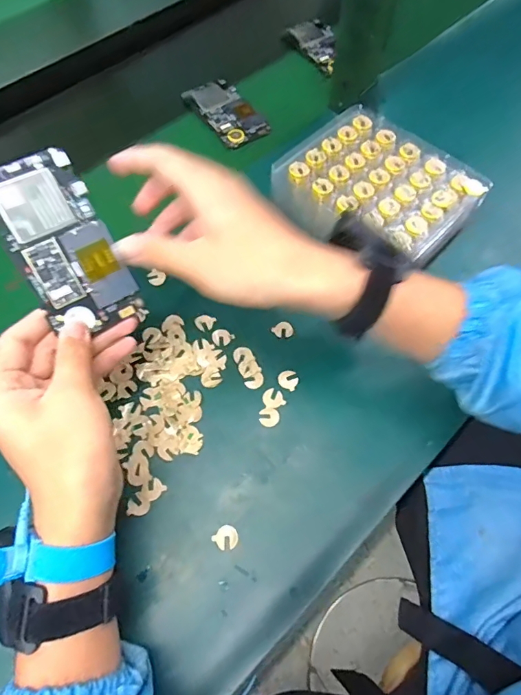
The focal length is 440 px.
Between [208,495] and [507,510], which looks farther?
[507,510]

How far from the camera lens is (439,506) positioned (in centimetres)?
51.6

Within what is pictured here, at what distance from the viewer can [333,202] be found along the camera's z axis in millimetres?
430

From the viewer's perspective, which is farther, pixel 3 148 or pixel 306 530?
pixel 3 148

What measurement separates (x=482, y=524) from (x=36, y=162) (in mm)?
545

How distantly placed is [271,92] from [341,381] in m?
0.562

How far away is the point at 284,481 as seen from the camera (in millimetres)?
368

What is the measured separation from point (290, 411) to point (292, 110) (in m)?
0.576

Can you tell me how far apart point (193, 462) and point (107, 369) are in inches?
4.18

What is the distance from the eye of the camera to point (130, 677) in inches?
10.69

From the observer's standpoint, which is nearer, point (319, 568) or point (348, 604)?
point (319, 568)

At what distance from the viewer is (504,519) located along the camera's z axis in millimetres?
480

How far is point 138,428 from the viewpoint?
0.384 metres

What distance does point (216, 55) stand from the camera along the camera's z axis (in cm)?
93.2

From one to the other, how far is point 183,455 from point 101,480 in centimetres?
10.5

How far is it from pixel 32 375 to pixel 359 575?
0.929 m

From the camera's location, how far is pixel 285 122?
768 mm

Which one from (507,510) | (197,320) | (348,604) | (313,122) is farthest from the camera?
(348,604)

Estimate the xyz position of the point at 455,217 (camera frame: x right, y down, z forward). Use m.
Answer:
(0.191, -0.127, 0.434)

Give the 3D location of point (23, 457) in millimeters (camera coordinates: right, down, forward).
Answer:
(-143, 66, 267)

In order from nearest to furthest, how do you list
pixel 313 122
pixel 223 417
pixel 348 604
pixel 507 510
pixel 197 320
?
pixel 223 417 → pixel 197 320 → pixel 507 510 → pixel 313 122 → pixel 348 604

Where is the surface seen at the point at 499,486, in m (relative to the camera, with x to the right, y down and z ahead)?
(0.269, 0.156, 0.498)

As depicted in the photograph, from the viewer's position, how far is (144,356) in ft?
1.358
